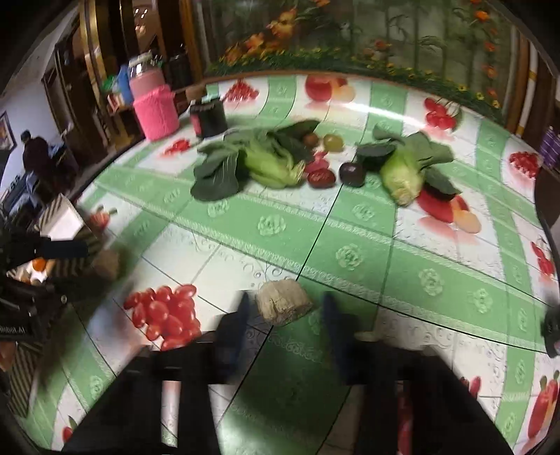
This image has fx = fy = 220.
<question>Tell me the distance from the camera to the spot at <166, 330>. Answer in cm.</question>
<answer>Somewhere near 12.5 centimetres.</answer>
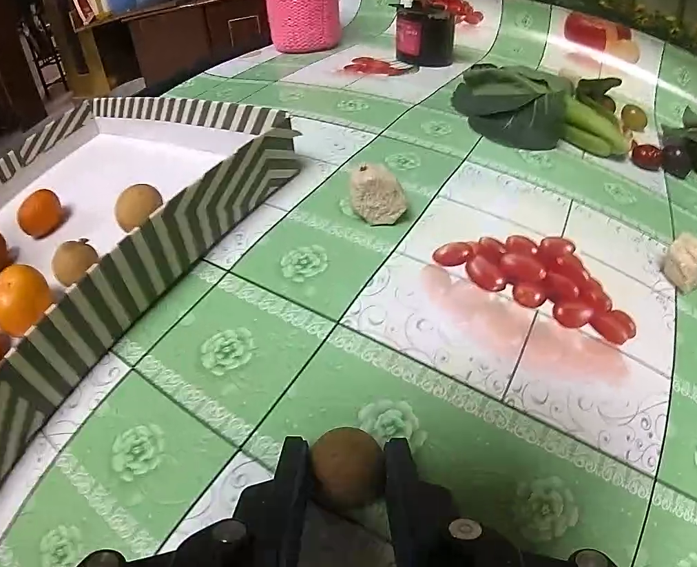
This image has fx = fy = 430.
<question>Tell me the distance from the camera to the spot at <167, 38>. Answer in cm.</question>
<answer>Somewhere near 126.3 centimetres.</answer>
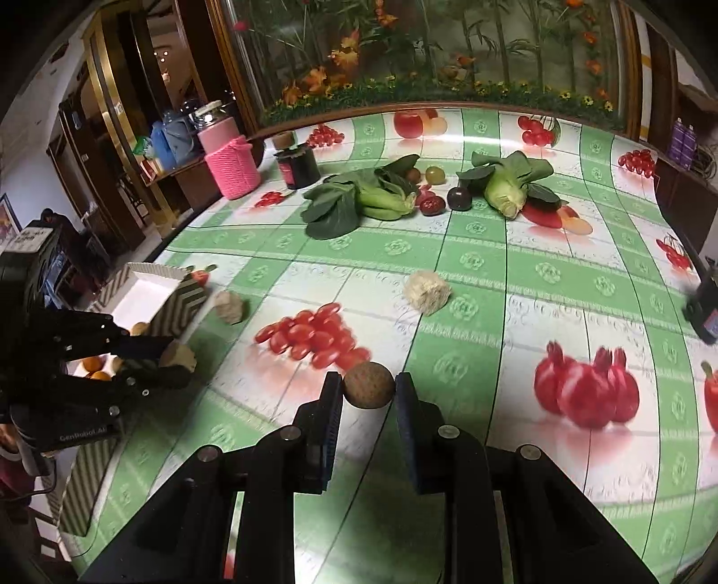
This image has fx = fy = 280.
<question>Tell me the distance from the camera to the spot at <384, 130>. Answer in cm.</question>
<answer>Somewhere near 40.6 centimetres.</answer>
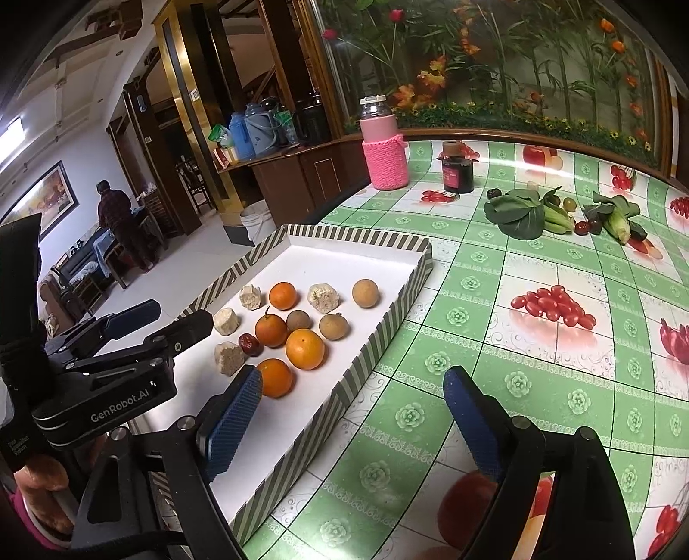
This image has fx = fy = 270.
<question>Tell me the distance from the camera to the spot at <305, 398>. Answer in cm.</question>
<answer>Somewhere near 20.0 centimetres.</answer>
